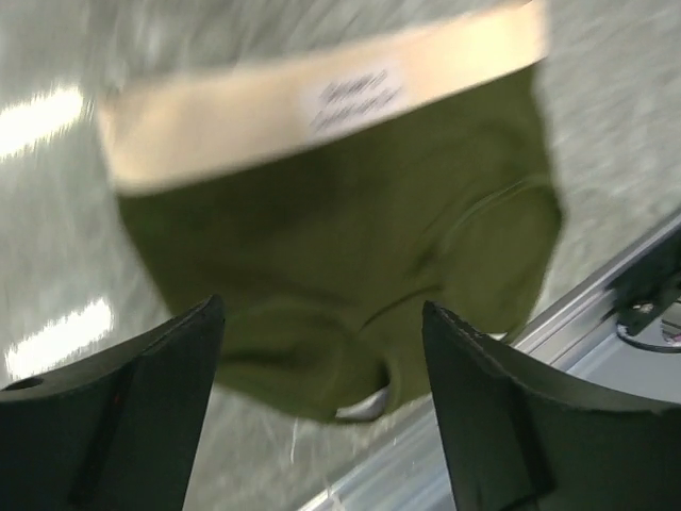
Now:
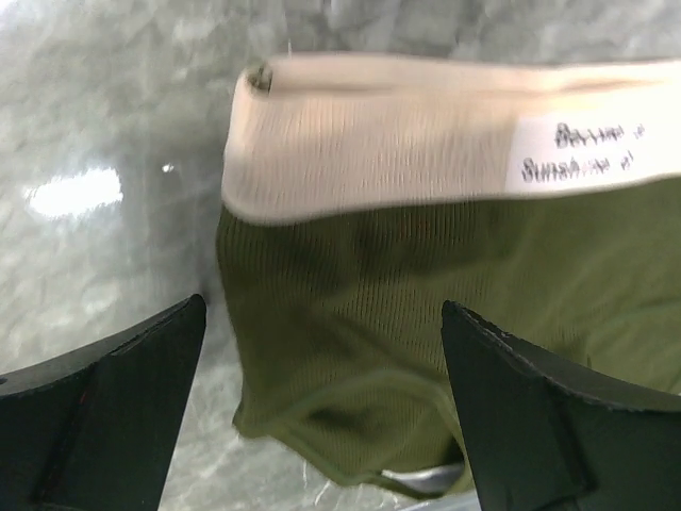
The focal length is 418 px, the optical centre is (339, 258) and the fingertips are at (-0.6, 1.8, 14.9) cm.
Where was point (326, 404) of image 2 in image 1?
[254, 341]
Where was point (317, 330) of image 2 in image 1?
[222, 277]
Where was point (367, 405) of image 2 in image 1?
[292, 343]
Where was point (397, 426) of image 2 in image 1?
[324, 355]
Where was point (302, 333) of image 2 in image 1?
[212, 279]
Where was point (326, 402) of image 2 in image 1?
[253, 340]
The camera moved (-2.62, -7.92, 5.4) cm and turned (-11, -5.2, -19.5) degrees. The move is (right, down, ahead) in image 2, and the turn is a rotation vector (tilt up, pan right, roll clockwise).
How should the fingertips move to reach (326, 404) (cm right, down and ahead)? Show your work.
In image 1: (254, 341)
Lens distortion: small
Without the rotation = (254, 341) rotated by (11, 5.2, 19.5) degrees = (284, 235)
Shift in y = 235 - 404 = -169 px
Pixels from centre = 235 - 258 = -23 px
Depth = (focal length · move down - pixels from centre · move ahead) / shift = (418 · (-7.92) - (-23) · 5.4) / (-169) = (-3310.56 - (-124.2)) / (-169) = -3186.36 / (-169) = 18.9 cm
Right of the camera = (x - centre x) · depth / focal length = (326 - 339) · 18.9 / 418 = -0.6 cm
Down from the camera = (y - centre y) · depth / focal length = (404 - 258) · 18.9 / 418 = 6.6 cm
From the fingertips = (right, down, depth) - fingertips = (-0.6, 6.6, 18.9) - (-0.6, 1.8, 14.9) = (0.0, 4.8, 4.0) cm
Between the fingers? no
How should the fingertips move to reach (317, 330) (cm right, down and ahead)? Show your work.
In image 1: (222, 277)
Lens distortion: small
Without the rotation = (222, 277) rotated by (11, 5.2, 19.5) degrees = (274, 164)
Shift in y = 164 - 330 = -166 px
Pixels from centre = 164 - 258 = -94 px
Depth = (focal length · move down - pixels from centre · move ahead) / shift = (418 · (-7.92) - (-94) · 5.4) / (-166) = (-3310.56 - (-507.6)) / (-166) = -2802.96 / (-166) = 16.9 cm
Right of the camera = (x - centre x) · depth / focal length = (317 - 339) · 16.9 / 418 = -0.9 cm
Down from the camera = (y - centre y) · depth / focal length = (330 - 258) · 16.9 / 418 = 2.9 cm
From the fingertips = (right, down, depth) - fingertips = (-0.9, 2.9, 16.9) - (-0.6, 1.8, 14.9) = (-0.3, 1.1, 2.0) cm
Between the fingers? no
